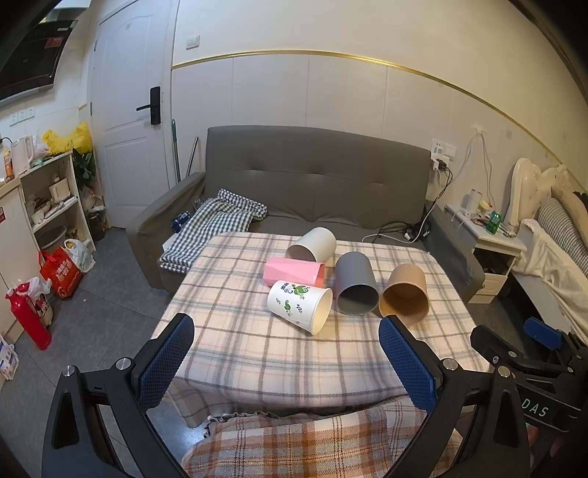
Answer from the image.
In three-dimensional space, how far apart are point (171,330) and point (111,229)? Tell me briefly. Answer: Somewhere around 2.151 meters.
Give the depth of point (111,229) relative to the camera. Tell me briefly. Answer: Maybe 1.590 meters.
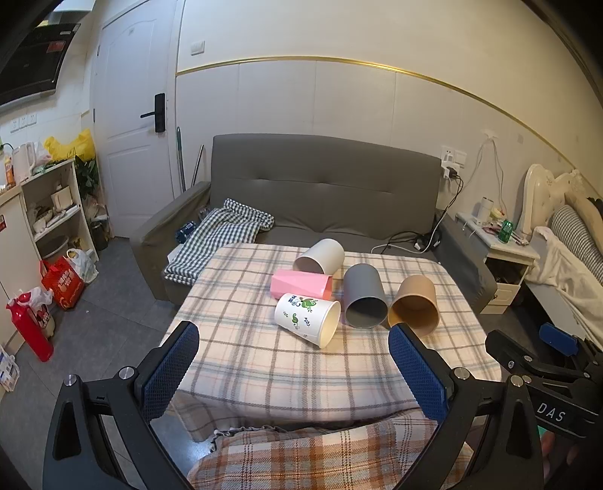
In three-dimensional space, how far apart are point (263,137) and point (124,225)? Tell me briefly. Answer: Somewhere around 1.401 meters.
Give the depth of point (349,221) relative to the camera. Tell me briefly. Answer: Maybe 1.084 meters.
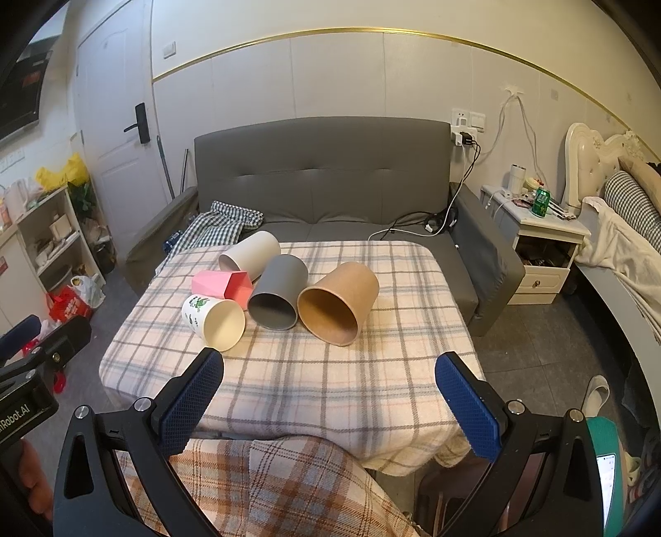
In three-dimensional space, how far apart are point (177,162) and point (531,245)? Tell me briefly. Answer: Somewhere around 1.973 meters.
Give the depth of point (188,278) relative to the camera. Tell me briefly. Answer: Maybe 0.465 meters.
